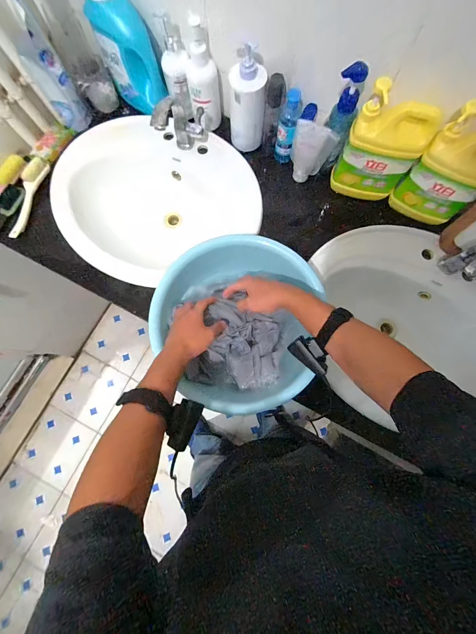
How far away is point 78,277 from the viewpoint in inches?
26.16

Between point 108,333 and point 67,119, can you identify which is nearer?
point 67,119

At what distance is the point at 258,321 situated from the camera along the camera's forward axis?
570 millimetres

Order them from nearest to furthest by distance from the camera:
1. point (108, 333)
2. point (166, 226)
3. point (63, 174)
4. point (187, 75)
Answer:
1. point (187, 75)
2. point (63, 174)
3. point (166, 226)
4. point (108, 333)

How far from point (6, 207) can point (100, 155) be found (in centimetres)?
27.0

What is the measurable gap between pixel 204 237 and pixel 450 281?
665 millimetres

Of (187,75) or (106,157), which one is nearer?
(187,75)

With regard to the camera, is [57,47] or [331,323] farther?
[57,47]

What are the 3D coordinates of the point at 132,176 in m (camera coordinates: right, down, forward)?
(-0.294, -0.391, 0.757)

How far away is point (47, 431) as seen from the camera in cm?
131.0

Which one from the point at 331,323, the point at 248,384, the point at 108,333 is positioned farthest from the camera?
the point at 108,333

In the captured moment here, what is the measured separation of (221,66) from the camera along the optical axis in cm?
63.1

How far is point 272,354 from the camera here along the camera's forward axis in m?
0.559

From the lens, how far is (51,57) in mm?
615

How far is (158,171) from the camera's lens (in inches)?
30.34

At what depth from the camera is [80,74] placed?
700mm

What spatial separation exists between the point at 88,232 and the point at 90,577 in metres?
0.742

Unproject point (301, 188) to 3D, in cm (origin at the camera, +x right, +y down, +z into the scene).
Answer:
(17.8, -35.8, 75.9)

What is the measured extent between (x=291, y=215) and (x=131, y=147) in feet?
1.570

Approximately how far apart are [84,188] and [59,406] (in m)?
1.096

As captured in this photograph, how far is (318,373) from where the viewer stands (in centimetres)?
43.5

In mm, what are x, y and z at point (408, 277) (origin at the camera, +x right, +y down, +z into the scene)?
(427, -99, 682)

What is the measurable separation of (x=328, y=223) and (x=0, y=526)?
6.137 feet
